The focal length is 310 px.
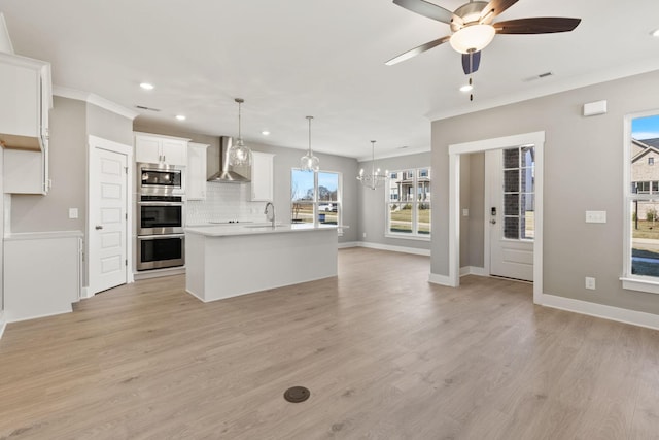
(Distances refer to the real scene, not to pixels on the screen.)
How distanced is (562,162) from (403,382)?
3410mm

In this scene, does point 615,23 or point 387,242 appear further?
point 387,242

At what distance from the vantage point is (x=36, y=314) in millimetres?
3512

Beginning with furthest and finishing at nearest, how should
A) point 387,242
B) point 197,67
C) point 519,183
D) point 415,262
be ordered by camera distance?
1. point 387,242
2. point 415,262
3. point 519,183
4. point 197,67

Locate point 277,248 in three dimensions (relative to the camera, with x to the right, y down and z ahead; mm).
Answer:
(-809, 448, 4891)

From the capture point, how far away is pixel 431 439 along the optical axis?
67.1 inches

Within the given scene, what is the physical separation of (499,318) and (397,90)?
3.06 meters

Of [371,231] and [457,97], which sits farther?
[371,231]

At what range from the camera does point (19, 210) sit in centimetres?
390

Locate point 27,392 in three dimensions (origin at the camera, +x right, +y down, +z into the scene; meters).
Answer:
(-2.04, 1.16, 2.13)

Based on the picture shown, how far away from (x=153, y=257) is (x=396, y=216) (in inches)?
243

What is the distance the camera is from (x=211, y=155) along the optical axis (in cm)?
675

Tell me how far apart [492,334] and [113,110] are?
5860mm

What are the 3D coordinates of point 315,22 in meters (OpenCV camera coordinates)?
(-0.11, -1.63, 2.59)

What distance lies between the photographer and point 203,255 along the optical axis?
418cm

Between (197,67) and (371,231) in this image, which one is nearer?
(197,67)

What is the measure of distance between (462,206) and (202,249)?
4495 mm

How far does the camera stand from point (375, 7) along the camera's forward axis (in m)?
2.39

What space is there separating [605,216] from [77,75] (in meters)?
6.29

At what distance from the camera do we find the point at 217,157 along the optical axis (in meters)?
6.82

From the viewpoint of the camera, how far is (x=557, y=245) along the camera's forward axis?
12.9 feet

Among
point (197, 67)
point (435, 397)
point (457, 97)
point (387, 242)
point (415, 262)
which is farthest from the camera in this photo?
point (387, 242)

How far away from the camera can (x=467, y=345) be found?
286 centimetres
